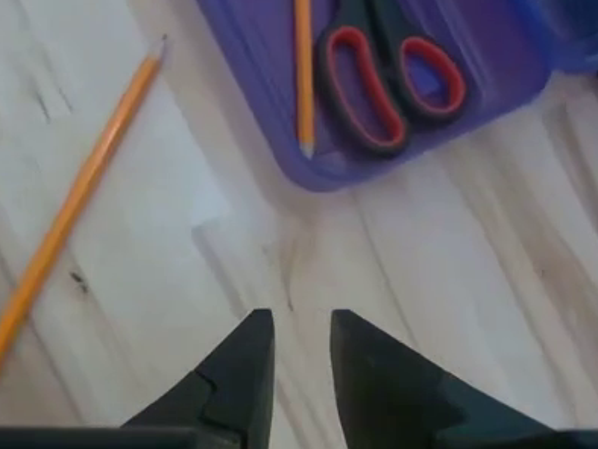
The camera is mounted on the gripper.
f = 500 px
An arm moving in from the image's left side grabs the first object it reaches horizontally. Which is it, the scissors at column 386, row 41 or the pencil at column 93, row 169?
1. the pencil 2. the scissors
1
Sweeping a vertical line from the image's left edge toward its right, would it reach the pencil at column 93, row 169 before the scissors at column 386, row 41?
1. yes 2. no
1
